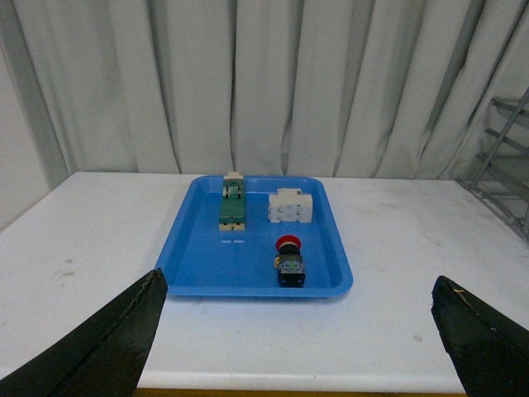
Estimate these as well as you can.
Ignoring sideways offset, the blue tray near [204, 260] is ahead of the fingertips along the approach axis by 31 centimetres.
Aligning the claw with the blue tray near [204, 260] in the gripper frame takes 10 centimetres left and 25 centimetres down.
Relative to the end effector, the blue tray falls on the left.
